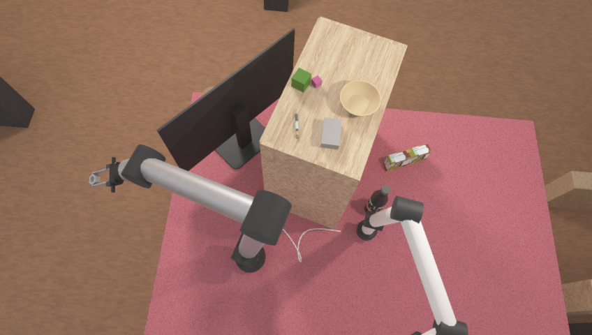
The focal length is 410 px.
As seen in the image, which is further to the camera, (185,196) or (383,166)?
(383,166)

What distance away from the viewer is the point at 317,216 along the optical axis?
148.4 centimetres

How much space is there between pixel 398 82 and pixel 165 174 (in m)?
2.020

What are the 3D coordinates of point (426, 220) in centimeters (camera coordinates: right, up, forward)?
(51.2, -20.9, 158.8)

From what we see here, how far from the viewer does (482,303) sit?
147.6 centimetres

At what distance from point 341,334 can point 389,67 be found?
91.5cm

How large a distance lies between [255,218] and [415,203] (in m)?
0.382

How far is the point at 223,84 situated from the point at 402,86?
1712mm

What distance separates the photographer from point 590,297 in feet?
5.744

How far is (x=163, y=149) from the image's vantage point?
7.995ft

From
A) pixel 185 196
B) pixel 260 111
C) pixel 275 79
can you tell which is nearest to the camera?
pixel 185 196

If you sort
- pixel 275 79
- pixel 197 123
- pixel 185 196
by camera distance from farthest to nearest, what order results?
pixel 275 79 > pixel 197 123 > pixel 185 196

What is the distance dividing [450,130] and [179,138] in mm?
1135

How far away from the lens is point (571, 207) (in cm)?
236.7

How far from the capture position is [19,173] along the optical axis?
2.344 m

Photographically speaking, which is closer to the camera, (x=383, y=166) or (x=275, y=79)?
(x=275, y=79)

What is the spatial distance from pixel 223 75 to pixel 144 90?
20.18 inches

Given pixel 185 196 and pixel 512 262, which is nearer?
pixel 185 196

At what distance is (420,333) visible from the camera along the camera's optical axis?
1006 mm

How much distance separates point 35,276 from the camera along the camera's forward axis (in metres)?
2.130

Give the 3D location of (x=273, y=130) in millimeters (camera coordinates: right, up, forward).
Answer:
(-62, 103, 1116)

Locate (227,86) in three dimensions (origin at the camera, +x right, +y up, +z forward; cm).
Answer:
(-21.6, 25.8, 128.9)

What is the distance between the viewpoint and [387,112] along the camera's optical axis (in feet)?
5.807
